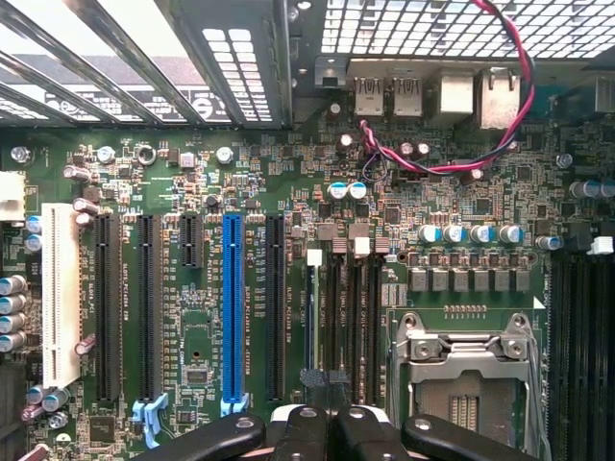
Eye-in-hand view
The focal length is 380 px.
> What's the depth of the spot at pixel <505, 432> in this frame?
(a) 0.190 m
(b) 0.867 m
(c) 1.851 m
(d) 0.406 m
a
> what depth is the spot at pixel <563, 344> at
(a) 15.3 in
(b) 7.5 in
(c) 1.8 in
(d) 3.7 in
b
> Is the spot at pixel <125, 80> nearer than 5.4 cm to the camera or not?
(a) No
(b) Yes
a
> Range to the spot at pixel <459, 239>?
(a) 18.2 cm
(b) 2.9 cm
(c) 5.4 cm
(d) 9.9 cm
a
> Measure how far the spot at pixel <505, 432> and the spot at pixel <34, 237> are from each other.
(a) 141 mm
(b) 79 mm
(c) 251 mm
c
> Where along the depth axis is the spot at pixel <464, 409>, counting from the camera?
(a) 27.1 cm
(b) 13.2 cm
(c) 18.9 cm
c
